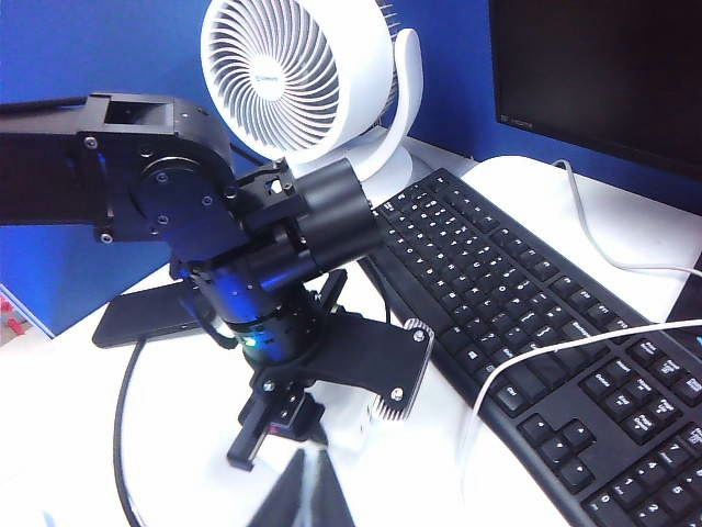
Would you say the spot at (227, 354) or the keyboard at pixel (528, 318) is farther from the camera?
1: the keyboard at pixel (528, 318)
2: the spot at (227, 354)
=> 2: the spot at (227, 354)
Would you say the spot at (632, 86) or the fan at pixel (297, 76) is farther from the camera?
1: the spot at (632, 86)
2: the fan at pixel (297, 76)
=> 2: the fan at pixel (297, 76)
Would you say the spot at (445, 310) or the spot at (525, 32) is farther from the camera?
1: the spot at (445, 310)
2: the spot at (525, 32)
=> 1: the spot at (445, 310)
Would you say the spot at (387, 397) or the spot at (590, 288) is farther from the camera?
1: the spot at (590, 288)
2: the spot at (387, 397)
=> 1: the spot at (590, 288)
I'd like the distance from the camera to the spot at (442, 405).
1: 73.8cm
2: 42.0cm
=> 2: 42.0cm
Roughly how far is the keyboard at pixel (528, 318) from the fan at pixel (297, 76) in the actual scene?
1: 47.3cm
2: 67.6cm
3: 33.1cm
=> 3: 33.1cm
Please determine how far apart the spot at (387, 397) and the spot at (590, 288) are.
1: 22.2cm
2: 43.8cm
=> 1: 22.2cm
